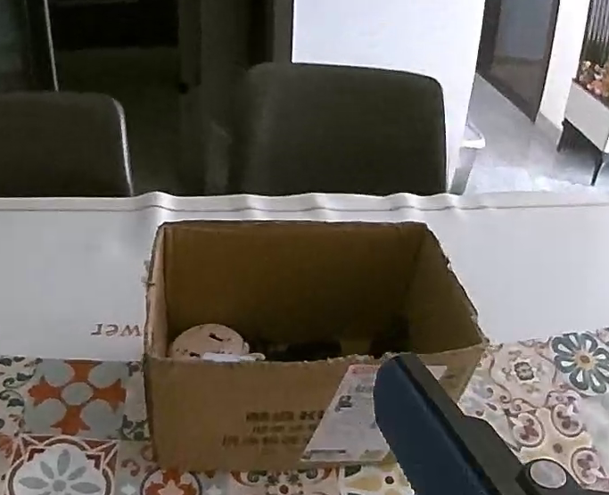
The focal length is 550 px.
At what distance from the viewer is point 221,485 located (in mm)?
423

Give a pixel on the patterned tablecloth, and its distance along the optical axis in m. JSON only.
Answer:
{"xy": [66, 490], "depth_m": 0.390}

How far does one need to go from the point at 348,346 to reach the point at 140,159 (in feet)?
6.048

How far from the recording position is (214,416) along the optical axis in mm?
374

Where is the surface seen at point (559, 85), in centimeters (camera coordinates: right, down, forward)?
(149.2, -84.3, 277.1)

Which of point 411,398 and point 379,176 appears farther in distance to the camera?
point 379,176

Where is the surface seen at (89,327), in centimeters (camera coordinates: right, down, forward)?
(-22.1, 8.7, 53.9)

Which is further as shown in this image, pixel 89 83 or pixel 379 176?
pixel 89 83

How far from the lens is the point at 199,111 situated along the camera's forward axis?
5.826 ft

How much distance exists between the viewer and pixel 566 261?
0.724m

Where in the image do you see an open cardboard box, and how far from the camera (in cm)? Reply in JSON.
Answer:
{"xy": [271, 415], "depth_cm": 37.9}

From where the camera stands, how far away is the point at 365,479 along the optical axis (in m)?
0.445

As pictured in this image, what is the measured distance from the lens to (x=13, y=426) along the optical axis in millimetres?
425

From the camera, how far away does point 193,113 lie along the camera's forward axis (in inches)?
70.65

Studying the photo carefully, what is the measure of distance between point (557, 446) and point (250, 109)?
0.697 m

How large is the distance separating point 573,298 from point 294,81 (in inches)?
22.14

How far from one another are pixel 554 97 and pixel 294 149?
8.186 ft

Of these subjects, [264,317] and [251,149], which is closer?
[264,317]

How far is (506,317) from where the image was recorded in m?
0.628
